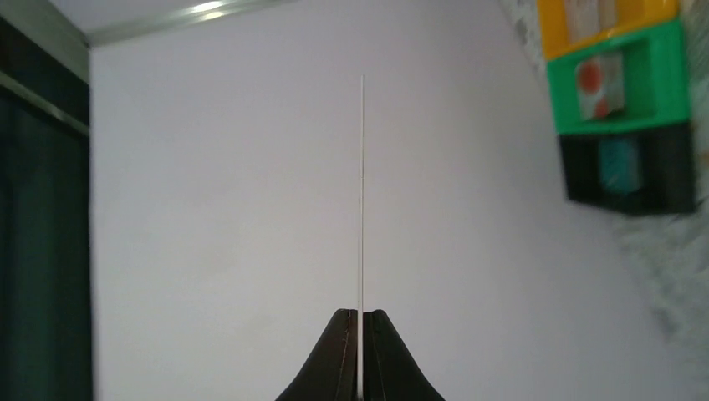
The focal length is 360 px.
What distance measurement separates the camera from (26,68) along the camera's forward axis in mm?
2334

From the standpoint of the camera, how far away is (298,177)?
702 millimetres

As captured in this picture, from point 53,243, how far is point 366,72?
2212 mm

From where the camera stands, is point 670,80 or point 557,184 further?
point 557,184

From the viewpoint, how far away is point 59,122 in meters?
2.37

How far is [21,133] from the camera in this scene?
7.026ft

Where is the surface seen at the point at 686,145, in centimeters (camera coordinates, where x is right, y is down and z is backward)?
(41.3, -6.7, -44.7)

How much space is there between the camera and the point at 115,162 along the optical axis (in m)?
0.73

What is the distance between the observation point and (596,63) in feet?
1.76

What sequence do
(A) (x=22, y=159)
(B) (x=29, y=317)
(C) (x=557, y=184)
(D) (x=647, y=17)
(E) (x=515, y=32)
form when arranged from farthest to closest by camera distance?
(A) (x=22, y=159) > (B) (x=29, y=317) > (E) (x=515, y=32) > (C) (x=557, y=184) > (D) (x=647, y=17)

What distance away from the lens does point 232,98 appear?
0.76m

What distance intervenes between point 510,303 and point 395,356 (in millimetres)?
623

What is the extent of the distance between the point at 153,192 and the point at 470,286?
2.040 feet

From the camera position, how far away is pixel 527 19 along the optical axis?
2.390 ft

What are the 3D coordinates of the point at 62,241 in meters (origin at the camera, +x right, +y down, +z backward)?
(-1.700, 0.245, -2.071)

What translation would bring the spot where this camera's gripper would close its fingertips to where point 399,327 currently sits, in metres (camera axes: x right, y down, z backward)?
(0.071, 0.181, -0.514)

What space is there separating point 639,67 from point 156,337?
86.7 centimetres

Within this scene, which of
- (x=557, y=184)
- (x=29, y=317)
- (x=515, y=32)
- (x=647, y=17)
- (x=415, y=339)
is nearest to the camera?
(x=647, y=17)

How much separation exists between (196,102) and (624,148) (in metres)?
0.79

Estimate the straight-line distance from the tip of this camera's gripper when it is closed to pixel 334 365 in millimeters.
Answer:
33

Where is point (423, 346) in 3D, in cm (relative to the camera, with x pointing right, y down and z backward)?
(11.2, 24.4, -59.9)

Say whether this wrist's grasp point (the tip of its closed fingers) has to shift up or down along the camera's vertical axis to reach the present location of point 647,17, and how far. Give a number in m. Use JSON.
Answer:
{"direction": "up", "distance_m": 0.253}

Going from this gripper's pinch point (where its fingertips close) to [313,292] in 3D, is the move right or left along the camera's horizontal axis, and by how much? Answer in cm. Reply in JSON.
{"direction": "left", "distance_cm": 7.7}

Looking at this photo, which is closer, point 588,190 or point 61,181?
point 588,190

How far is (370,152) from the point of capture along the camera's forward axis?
71.0 centimetres

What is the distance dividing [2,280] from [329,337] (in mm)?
2450

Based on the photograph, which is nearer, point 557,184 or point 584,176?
point 584,176
